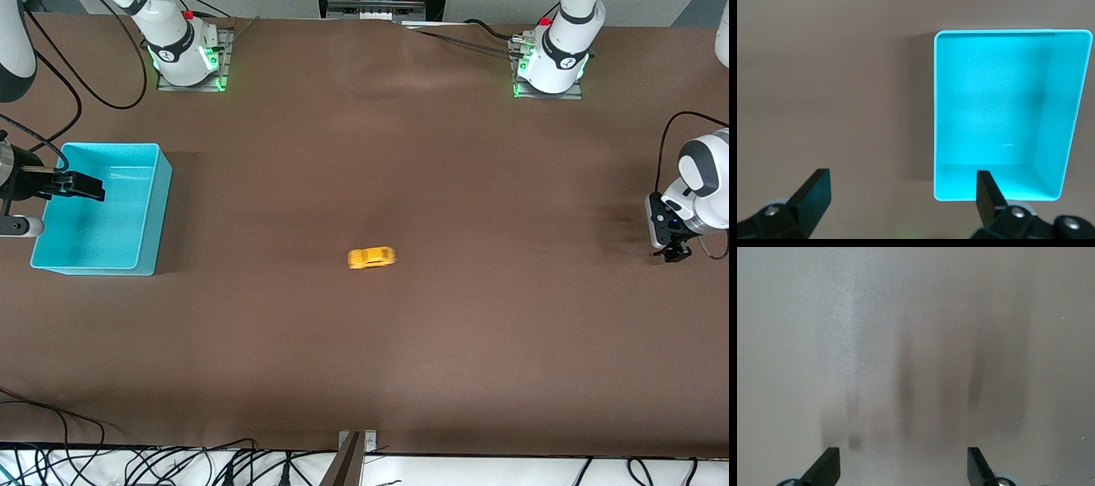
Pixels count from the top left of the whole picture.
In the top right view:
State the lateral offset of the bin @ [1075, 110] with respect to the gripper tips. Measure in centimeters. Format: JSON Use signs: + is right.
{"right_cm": 27.1}
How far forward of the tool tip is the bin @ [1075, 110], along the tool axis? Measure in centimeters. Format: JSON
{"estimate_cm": 25.0}
